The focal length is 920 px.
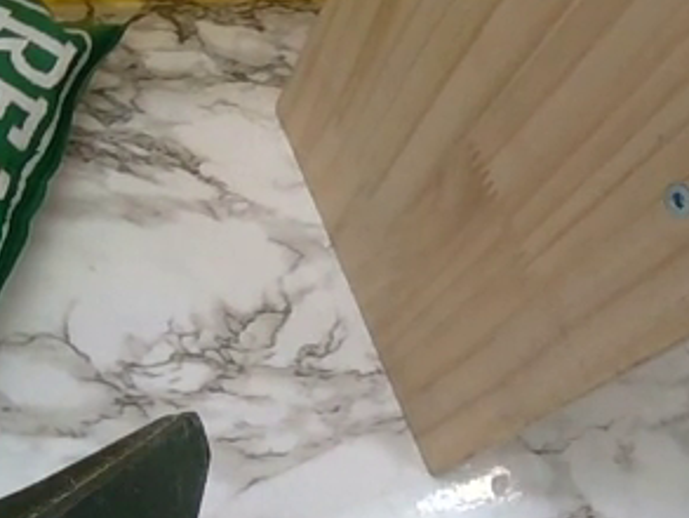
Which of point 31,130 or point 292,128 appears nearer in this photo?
point 31,130

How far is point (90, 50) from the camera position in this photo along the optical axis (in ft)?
1.37

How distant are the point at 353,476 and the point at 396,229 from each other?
110mm

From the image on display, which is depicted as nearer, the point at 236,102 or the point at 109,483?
the point at 109,483

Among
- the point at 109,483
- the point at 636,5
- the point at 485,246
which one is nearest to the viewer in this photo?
the point at 109,483

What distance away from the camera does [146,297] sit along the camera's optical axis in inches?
16.19

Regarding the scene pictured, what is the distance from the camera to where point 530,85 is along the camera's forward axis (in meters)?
0.30

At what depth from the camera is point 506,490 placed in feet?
1.40

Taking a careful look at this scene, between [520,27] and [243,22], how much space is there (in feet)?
0.74

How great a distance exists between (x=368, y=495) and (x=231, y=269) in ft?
0.39

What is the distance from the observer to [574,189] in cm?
28.8

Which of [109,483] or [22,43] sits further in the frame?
[22,43]

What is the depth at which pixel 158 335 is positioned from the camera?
0.41 meters

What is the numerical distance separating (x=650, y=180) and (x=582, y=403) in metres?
0.23

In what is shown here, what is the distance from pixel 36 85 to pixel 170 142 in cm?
7.1

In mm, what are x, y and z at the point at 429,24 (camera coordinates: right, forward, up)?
(31, 341, 85)

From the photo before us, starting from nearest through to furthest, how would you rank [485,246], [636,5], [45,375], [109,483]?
[109,483] < [636,5] < [485,246] < [45,375]

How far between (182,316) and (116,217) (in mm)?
52

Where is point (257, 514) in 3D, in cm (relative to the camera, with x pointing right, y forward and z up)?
(-3.6, 38.6, -10.6)

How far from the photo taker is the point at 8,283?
0.40 m

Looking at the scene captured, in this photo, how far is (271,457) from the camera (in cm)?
39.9

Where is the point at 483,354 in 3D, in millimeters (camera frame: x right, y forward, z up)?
(54, 356, -37)

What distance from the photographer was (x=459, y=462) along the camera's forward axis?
396mm
